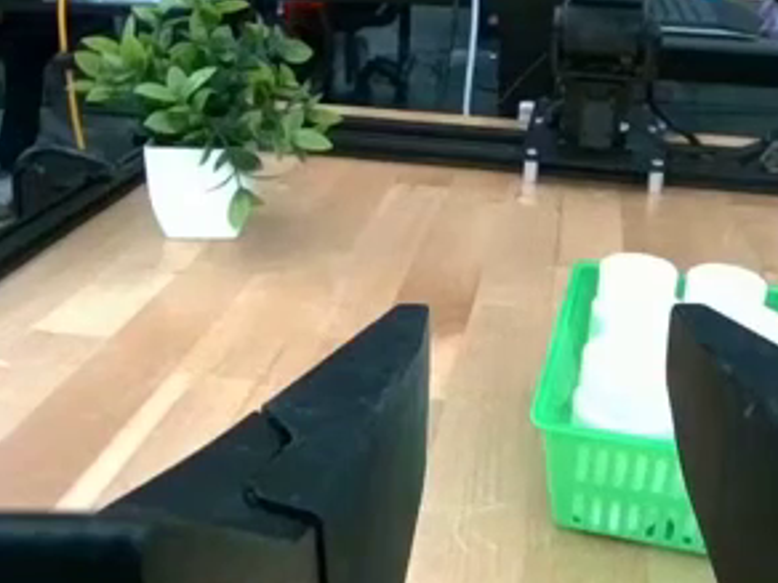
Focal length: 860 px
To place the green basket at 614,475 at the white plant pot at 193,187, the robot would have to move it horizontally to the left in the image.
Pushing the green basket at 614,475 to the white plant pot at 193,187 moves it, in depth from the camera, farther
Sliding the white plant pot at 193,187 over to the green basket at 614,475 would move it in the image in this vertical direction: down.
